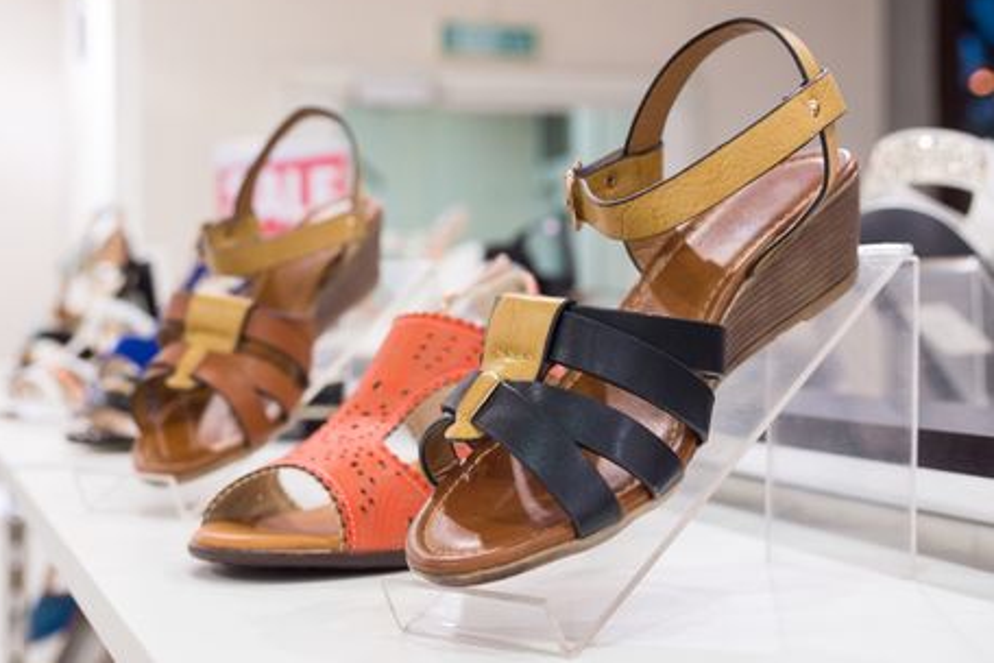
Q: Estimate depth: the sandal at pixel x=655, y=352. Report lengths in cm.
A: 71.8 cm.
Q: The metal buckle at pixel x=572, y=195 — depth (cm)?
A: 77.7 cm.
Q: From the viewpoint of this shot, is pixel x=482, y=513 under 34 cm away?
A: No.
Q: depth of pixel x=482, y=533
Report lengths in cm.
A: 70.8 cm.
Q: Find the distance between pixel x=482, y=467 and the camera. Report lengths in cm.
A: 74.1 cm.
